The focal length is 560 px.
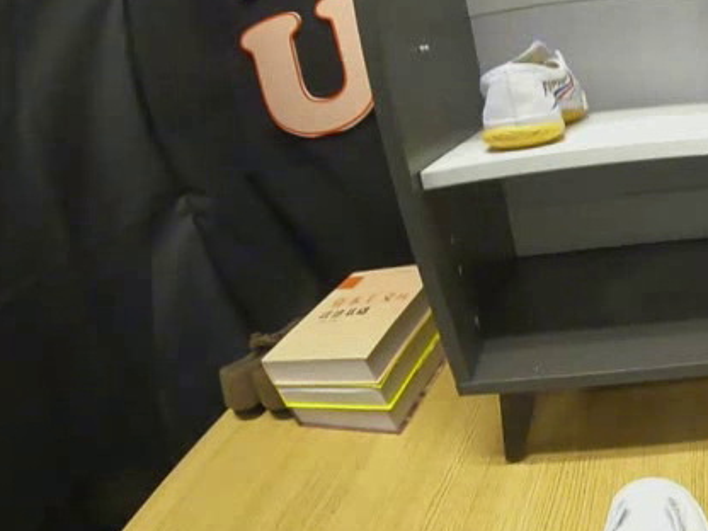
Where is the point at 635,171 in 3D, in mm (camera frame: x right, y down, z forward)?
(319, -137, 589)

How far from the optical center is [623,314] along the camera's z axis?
47.7 cm

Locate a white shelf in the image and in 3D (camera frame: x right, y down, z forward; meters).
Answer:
(662, 135), at (0.205, -0.113, 0.339)

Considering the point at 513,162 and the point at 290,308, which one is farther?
the point at 290,308

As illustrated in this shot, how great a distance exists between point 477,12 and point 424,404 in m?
0.544

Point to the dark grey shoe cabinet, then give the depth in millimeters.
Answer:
(399, 50), 395 millimeters

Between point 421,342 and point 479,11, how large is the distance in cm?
46.4

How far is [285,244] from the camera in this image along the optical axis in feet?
3.566

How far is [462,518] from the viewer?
450 millimetres

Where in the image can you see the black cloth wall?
(34, 218)

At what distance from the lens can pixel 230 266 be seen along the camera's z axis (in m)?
1.121

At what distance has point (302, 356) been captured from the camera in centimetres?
64.8

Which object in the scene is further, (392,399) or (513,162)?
(392,399)

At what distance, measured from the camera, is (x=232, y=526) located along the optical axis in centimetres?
55.9

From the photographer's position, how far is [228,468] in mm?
681

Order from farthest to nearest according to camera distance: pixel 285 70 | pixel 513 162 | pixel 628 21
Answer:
pixel 285 70 → pixel 628 21 → pixel 513 162

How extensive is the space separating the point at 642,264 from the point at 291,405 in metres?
0.471

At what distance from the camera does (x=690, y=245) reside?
57.6 centimetres

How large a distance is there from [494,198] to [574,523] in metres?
0.399

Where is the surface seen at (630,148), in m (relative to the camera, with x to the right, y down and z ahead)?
(0.174, -0.094, 0.330)
